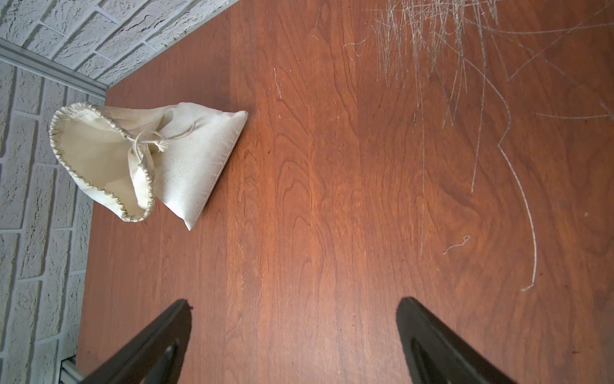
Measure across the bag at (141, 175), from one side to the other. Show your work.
Physical size ≈ 14.7 cm
Edges: (135, 221), (150, 109)
Size in the image = √((150 − 135)² + (221 − 109)²) = 113 px
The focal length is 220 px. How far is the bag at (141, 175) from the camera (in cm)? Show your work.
Distance = focal length × physical size ÷ size in the image = 220 × 14.7 ÷ 113 = 28.6 cm
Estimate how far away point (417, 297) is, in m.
0.211
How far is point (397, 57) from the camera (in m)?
0.248
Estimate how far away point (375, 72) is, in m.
0.259
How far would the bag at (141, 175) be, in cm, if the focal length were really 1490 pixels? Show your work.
Distance = focal length × physical size ÷ size in the image = 1490 × 14.7 ÷ 113 = 193.8 cm
